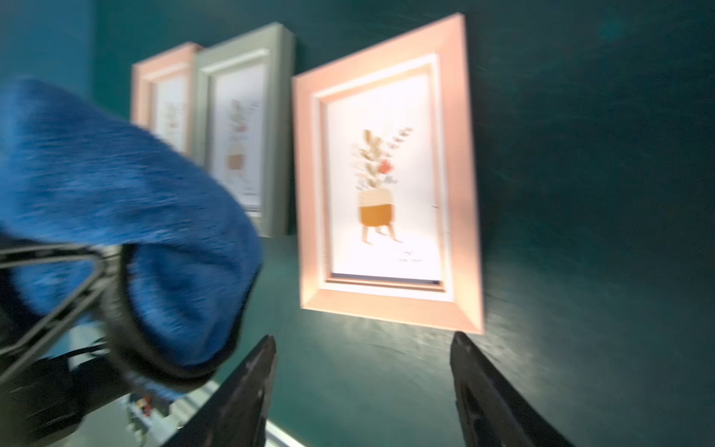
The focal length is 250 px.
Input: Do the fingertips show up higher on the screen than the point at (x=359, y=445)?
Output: Yes
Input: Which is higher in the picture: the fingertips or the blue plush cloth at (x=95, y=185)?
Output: The blue plush cloth at (x=95, y=185)
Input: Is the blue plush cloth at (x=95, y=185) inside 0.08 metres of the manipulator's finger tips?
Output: No
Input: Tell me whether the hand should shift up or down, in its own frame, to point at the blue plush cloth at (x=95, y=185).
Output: Up
